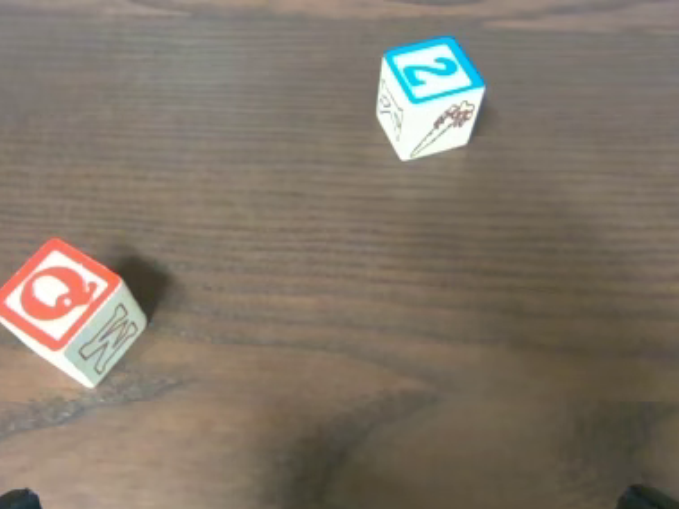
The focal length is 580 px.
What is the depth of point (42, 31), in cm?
26.6
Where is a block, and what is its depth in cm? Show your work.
Pixel: (430, 86)
Opposite edges: (376, 111), (483, 82)
Apparent size = sqrt((483 - 376)^2 + (111 - 82)^2) = 111 px
Physical size: about 4.3 cm
Distance = focal length * physical size / apparent size = 580 * 4.3 / 111 = 22.5 cm
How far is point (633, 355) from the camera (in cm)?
19.6
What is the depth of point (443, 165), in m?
0.231
